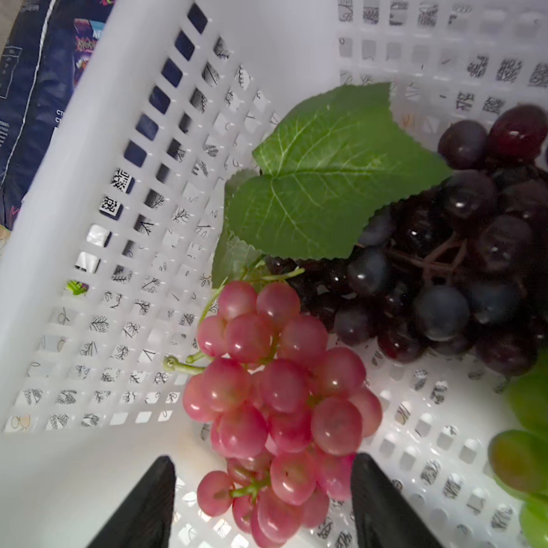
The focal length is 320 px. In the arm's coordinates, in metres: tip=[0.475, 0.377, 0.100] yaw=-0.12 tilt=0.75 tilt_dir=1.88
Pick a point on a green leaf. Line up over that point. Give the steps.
Green leaf: pixel (339, 160)
Going straight down, the gripper lands at: (285, 452)
Error right in the picture ≈ 0.026 m
Error up in the picture ≈ 0.097 m
Picture right, in the arm's axes = (cos(yaw), sin(yaw)) = (cos(-0.12), sin(-0.12)) = (0.993, -0.120)
Picture up, in the arm's axes = (-sin(yaw), cos(yaw)) = (0.120, 0.993)
Move = error right · picture right + error up · picture up = 0.026 · (0.993, -0.120) + 0.097 · (0.120, 0.993) = (0.037, 0.093) m
Target = tip + move = (0.475, 0.377) + (0.037, 0.093) = (0.512, 0.470) m
Distance to move = √(0.037² + 0.093²) = 0.100 m
Lined up already (within 0.02 m)? 0.100 ≥ 0.02, so no
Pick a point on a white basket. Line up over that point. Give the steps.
White basket: pixel (26, 481)
Going straight down, the gripper lands at: (285, 452)
Error right in the picture ≈ -0.099 m
Error up in the picture ≈ -0.014 m
Picture right, in the arm's axes = (cos(yaw), sin(yaw)) = (cos(-0.12), sin(-0.12)) = (0.993, -0.120)
Picture up, in the arm's axes = (-sin(yaw), cos(yaw)) = (0.120, 0.993)
Move = error right · picture right + error up · picture up = -0.099 · (0.993, -0.120) + (-0.014) · (0.120, 0.993) = (-0.100, -0.002) m
Target = tip + move = (0.475, 0.377) + (-0.100, -0.002) = (0.375, 0.375) m
Distance to move = √((-0.100)² + (-0.002)²) = 0.100 m
Lined up already (within 0.02 m)? 0.100 ≥ 0.02, so no
